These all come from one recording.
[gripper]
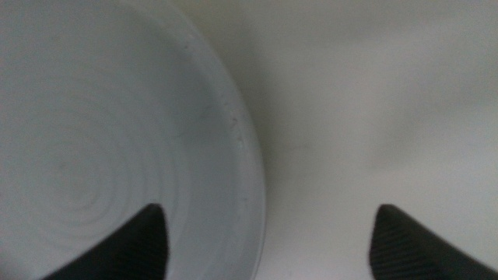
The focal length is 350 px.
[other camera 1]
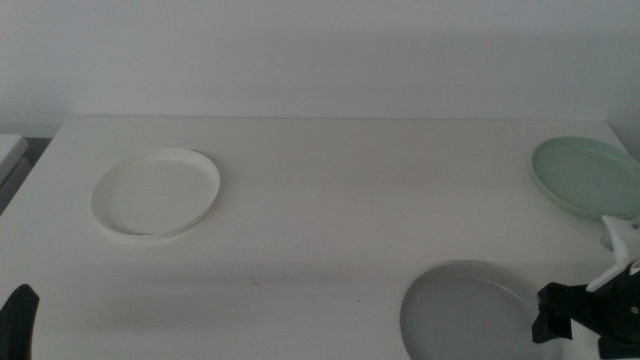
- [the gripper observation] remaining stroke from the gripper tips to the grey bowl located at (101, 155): 46 mm.
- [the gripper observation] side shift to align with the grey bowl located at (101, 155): 73 mm to the left.
